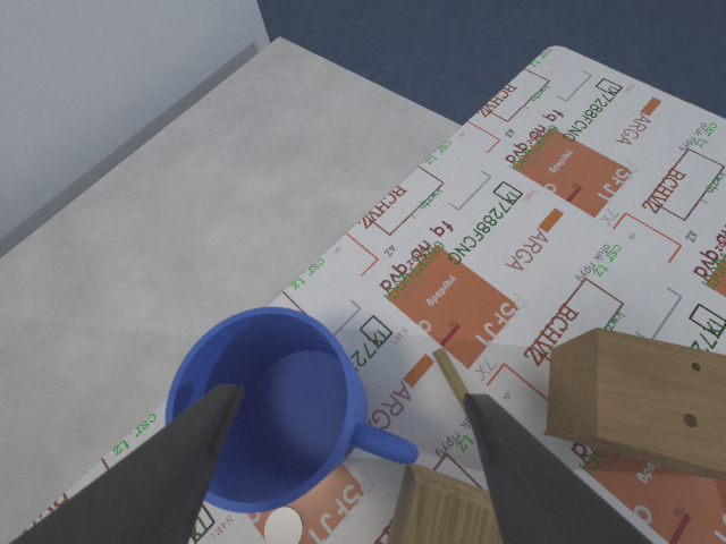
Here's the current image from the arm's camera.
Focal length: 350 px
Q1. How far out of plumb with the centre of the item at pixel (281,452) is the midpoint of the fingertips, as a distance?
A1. 4.6 centimeters.

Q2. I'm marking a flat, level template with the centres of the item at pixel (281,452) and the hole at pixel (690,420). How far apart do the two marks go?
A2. 20.4 centimeters.

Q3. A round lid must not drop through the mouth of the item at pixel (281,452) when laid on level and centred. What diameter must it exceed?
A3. 7.9 centimeters.

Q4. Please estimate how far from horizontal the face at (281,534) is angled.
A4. 0 degrees.

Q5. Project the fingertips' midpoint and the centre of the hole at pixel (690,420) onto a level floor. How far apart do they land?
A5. 15.9 centimeters.

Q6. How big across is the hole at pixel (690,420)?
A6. 0.6 centimeters.

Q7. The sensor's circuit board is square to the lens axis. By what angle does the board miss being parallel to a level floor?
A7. 24 degrees.

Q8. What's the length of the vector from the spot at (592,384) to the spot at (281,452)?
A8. 18.9 centimeters.

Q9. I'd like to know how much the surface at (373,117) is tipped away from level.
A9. 0 degrees.

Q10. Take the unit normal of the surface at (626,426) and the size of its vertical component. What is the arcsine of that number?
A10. 90 degrees.

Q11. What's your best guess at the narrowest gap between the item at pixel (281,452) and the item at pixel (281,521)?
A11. 1.7 centimeters.

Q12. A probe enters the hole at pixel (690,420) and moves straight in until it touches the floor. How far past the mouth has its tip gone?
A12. 0.4 centimeters.

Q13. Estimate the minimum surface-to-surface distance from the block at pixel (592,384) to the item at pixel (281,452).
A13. 8.6 centimeters.

